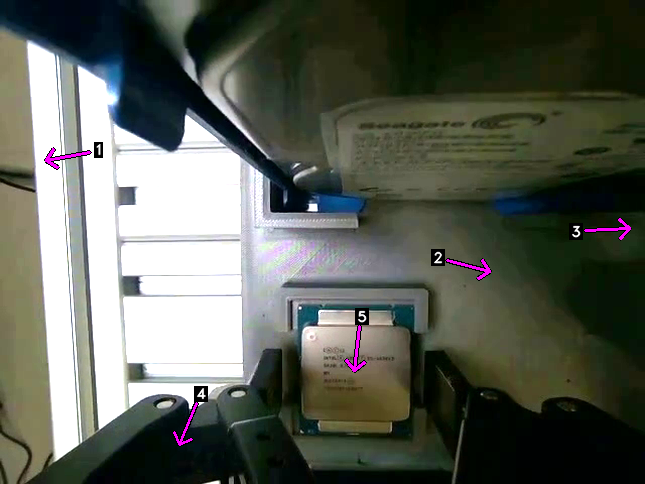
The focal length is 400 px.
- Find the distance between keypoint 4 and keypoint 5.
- 7.4 centimetres
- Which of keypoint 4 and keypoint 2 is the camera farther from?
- Keypoint 2
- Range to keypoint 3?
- 15.5 centimetres
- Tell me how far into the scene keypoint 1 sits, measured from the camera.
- 17.1 centimetres
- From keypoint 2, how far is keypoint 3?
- 5.7 centimetres
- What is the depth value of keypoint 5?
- 15.0 centimetres
